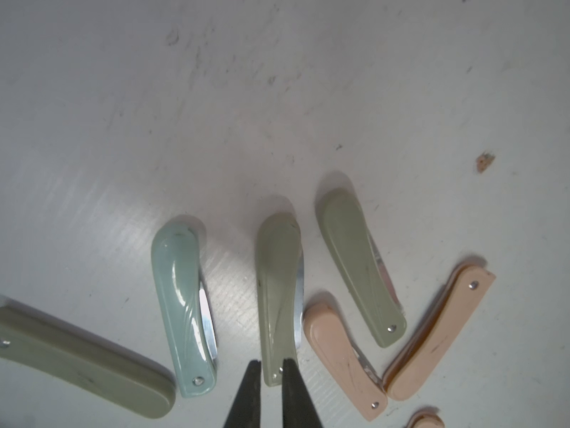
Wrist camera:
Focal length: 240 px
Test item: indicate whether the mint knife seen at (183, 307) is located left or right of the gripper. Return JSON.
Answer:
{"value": "left"}
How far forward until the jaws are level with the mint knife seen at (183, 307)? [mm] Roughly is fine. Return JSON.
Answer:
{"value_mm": 33}
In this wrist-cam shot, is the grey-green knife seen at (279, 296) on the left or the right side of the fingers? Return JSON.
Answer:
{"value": "right"}
